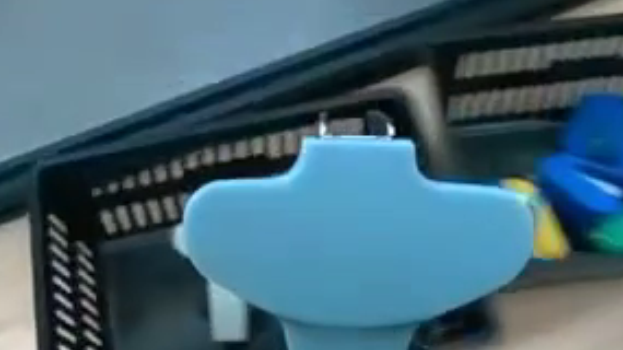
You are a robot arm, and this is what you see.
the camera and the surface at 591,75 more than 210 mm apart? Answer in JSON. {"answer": true}
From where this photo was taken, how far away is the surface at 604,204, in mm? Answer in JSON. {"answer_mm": 304}
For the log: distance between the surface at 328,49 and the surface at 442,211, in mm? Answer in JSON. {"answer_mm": 282}
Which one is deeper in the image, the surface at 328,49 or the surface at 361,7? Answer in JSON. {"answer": "surface at 361,7"}
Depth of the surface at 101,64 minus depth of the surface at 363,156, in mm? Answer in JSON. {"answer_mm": 1372}
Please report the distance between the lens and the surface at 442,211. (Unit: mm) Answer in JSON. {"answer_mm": 75}
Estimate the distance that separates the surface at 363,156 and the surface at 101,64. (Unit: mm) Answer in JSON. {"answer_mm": 1457}
